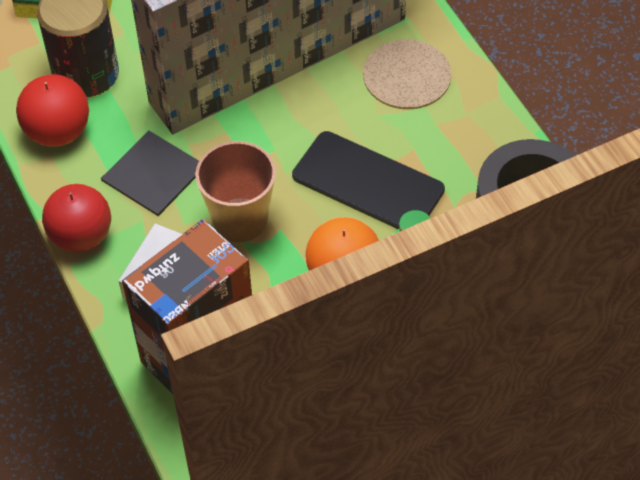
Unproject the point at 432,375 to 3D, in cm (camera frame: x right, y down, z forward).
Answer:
(8.1, 9.8, 109.6)

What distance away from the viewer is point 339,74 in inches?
66.39

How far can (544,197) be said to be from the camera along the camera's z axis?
971 mm

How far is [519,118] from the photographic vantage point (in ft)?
5.407

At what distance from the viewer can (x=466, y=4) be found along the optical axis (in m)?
2.875

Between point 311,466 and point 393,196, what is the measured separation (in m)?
0.516

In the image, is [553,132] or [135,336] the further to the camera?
[553,132]

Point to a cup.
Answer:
[237, 183]

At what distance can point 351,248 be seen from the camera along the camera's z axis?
147.5 cm

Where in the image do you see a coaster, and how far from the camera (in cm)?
(407, 74), 168.0 cm

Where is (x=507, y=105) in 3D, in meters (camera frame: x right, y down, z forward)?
(0.204, -0.146, 1.658)

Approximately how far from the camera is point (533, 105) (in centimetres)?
273.7

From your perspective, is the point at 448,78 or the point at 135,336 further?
the point at 448,78

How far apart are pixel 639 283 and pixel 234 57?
0.610 m

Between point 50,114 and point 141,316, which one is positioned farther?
point 50,114

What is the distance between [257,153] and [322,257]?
0.134m

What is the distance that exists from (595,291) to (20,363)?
59.60 inches

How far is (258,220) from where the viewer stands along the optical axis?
1.535 m

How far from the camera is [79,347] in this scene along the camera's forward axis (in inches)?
97.31
